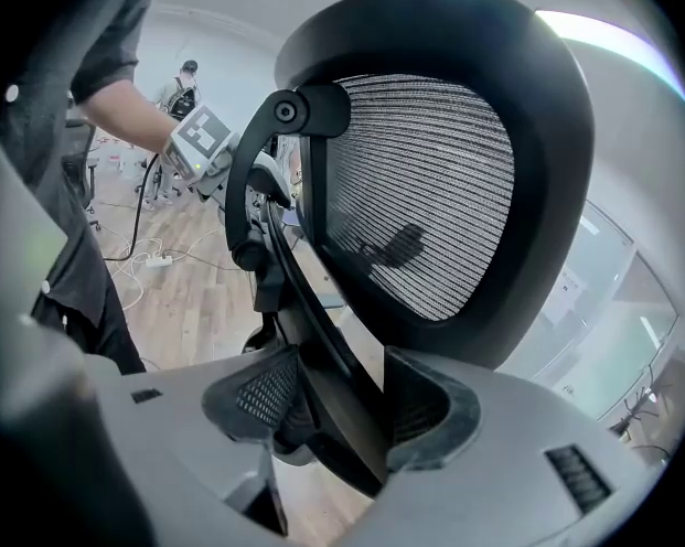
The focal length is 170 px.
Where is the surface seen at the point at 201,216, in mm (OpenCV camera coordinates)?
(-1614, -643, 1514)

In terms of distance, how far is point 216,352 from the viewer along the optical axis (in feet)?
2.470

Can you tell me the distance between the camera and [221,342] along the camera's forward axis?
2.658 ft

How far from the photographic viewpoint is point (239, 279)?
4.060ft

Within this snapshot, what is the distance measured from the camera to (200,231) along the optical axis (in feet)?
4.459

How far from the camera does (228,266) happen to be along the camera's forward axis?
127.0 centimetres

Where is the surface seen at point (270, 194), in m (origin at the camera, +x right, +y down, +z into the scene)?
(-0.126, -0.138, 0.262)

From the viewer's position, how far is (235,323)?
0.952m

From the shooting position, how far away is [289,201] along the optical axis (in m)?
0.271

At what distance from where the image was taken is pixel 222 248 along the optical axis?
137.6 centimetres

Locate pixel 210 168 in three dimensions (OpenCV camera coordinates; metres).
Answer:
(-0.189, -0.150, 0.176)

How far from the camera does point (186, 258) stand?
1.062 meters
